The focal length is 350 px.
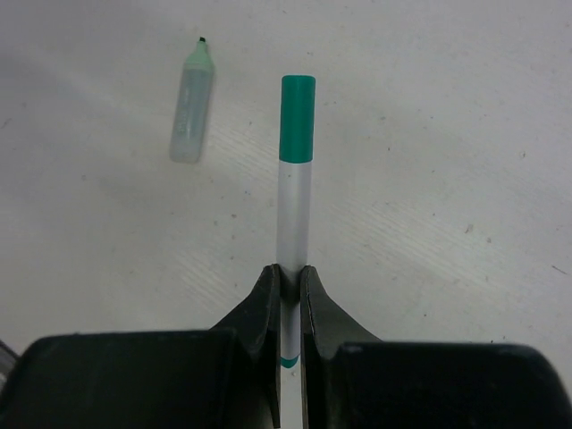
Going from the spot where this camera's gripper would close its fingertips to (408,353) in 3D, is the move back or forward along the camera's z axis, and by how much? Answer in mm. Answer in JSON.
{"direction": "back", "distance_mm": 116}

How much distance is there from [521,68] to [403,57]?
85 millimetres

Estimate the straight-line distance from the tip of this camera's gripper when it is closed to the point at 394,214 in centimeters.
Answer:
12.9

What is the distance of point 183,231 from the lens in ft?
0.89

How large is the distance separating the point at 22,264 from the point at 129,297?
0.10m

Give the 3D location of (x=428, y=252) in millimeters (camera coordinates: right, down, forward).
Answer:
(95, 23, 247)

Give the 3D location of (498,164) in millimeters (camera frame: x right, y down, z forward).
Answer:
(146, -39, 248)

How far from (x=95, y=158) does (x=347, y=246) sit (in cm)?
21.9

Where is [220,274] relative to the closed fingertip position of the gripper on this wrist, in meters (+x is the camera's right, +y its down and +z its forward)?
(-0.053, 0.023, 0.115)

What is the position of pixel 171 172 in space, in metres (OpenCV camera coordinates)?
(-0.097, -0.038, 0.280)

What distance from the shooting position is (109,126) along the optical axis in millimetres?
292

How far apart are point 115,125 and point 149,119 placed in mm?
31

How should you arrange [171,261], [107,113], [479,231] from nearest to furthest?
[479,231]
[171,261]
[107,113]

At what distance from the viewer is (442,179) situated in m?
0.25

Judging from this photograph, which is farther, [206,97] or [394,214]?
[206,97]

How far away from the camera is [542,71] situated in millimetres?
252

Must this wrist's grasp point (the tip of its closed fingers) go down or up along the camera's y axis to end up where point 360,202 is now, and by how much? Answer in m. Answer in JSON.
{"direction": "up", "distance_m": 0.031}

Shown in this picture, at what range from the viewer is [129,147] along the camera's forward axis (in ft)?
0.94

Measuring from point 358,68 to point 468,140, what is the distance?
3.88 inches

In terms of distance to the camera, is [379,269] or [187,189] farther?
[187,189]

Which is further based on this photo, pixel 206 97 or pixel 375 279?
pixel 206 97

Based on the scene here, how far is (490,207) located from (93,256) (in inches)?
11.94

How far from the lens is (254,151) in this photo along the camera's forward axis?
273mm

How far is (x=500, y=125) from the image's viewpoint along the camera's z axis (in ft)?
0.82

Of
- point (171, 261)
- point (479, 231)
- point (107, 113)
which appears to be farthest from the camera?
point (107, 113)

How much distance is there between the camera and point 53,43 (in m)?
0.31

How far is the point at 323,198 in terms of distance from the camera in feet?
0.86
